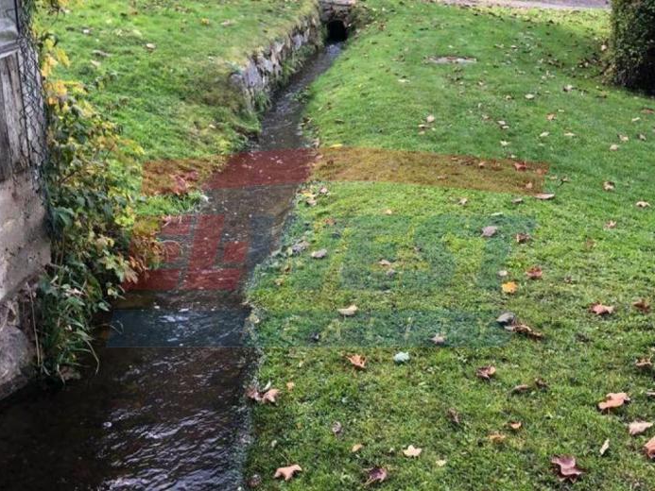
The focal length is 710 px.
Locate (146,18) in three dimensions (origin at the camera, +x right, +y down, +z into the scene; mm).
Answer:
(-3406, -4267, 13344)

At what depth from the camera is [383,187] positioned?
8411 mm

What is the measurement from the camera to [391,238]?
711cm

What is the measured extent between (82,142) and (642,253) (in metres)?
5.09

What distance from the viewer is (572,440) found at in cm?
431

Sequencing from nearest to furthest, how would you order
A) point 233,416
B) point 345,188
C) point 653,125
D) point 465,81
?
1. point 233,416
2. point 345,188
3. point 653,125
4. point 465,81

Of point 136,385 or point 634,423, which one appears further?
point 136,385

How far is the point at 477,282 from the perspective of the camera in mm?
6174

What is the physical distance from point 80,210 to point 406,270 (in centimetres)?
287

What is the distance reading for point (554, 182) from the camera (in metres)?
8.39

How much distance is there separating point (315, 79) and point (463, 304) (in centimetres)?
975

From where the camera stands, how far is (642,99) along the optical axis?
1218 cm

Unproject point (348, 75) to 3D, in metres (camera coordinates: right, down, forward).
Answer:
(0.41, -3.36, 13.97)

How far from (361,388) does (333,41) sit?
15513 millimetres

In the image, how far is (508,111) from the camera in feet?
36.0

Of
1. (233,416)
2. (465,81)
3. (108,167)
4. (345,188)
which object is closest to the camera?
(233,416)

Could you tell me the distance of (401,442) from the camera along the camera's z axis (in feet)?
14.5

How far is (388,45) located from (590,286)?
35.9ft

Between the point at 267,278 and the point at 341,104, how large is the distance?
6008 millimetres

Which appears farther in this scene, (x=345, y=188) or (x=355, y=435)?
(x=345, y=188)

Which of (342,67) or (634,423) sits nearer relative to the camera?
(634,423)

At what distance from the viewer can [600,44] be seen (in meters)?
16.2

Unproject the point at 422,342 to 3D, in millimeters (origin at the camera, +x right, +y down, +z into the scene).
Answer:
(733, 744, 5450)
